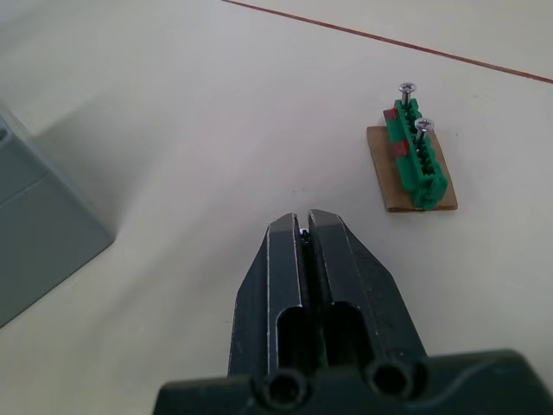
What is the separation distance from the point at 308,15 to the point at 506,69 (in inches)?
4.81

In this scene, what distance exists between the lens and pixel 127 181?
0.493 feet

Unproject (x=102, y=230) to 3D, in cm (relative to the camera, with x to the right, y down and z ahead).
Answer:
(-6.5, 1.0, 12.7)

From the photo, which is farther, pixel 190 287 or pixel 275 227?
pixel 190 287

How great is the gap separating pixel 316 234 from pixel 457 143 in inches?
4.07

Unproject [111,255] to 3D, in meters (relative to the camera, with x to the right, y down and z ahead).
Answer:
(-0.063, 0.020, 0.130)

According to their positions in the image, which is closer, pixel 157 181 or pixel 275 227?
pixel 275 227

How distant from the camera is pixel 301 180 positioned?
0.142 meters

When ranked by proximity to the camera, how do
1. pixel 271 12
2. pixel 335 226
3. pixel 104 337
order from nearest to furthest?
pixel 335 226 < pixel 104 337 < pixel 271 12

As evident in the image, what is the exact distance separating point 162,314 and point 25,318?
0.050 metres

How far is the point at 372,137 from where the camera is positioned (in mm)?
146

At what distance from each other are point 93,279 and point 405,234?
11.7cm

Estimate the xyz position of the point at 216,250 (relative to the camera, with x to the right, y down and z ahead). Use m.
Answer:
(-0.022, 0.017, 0.127)

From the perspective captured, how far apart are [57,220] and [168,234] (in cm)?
3.8

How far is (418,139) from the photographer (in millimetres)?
124

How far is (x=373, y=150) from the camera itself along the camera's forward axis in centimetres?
14.3

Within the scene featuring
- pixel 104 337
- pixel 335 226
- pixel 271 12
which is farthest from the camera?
pixel 271 12

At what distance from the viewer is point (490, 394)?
1.86 inches

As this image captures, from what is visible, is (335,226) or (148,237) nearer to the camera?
(335,226)

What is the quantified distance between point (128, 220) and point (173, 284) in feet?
0.122

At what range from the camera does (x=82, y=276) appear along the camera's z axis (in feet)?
0.416

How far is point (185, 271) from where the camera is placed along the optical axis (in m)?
0.123

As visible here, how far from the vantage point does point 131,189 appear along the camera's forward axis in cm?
14.7
